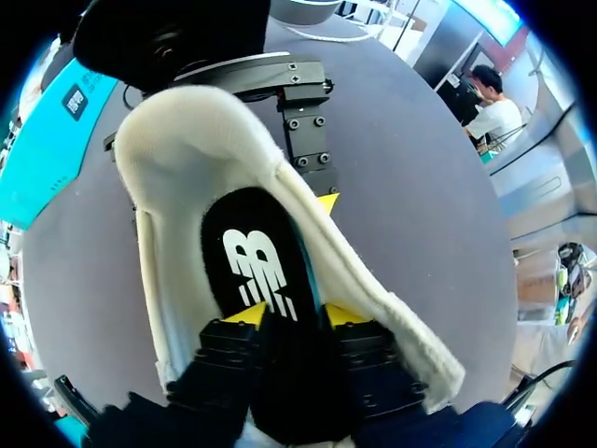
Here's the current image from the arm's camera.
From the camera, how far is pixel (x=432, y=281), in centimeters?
15.6 centimeters
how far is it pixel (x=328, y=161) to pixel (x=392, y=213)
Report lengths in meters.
0.102 meters
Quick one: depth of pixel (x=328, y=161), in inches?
3.9 inches
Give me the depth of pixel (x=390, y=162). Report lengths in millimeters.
183 millimeters
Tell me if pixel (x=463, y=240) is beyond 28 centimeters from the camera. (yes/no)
No
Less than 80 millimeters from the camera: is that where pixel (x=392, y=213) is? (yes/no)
No
